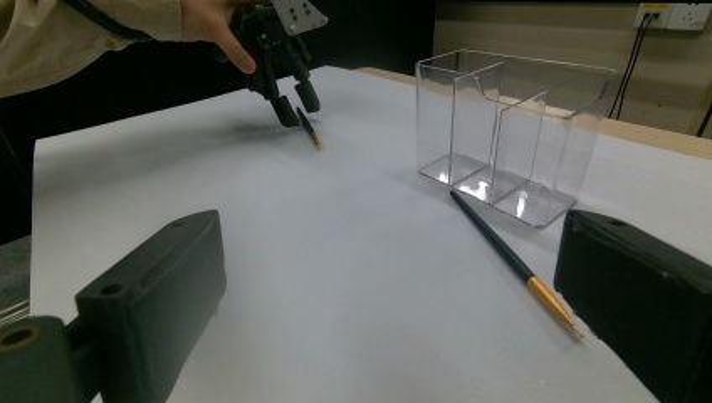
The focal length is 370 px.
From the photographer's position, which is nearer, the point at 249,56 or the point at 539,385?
the point at 539,385

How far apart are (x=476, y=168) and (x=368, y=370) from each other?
0.568 ft

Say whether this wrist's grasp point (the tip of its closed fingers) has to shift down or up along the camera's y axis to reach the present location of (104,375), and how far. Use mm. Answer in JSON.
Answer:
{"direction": "down", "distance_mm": 22}

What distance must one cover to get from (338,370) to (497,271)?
117 millimetres

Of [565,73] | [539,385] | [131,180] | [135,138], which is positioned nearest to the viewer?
[539,385]

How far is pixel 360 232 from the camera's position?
27.7cm

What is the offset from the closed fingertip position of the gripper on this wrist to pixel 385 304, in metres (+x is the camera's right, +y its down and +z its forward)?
(0.009, 0.055, 0.105)

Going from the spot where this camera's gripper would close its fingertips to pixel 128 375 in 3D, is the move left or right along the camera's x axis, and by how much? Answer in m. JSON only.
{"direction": "left", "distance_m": 0.046}

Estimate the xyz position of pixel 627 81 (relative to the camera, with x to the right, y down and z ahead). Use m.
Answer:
(0.929, -0.407, 1.237)

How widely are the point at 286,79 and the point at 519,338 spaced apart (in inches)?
23.95

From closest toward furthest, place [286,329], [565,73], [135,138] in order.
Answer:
[286,329]
[565,73]
[135,138]

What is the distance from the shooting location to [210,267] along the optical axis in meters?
0.08

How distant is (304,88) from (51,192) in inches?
11.83

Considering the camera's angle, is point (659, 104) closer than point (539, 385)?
No

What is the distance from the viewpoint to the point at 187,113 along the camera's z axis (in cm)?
56.2

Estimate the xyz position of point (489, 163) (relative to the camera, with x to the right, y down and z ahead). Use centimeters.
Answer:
(9.9, -2.7, 27.0)

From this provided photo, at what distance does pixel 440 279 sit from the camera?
230 millimetres

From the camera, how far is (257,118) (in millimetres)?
514

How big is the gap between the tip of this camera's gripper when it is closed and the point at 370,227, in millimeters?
169

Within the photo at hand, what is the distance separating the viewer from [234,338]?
0.21 metres

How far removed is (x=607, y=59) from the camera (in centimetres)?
125.1

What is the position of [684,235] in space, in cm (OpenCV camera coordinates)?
(22.0, 2.4, 24.2)

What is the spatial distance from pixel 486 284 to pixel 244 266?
0.16 meters

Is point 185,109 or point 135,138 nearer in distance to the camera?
point 135,138

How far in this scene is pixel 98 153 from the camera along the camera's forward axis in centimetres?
46.0

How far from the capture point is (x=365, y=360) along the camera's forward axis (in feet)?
0.61

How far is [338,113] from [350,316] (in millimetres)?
346
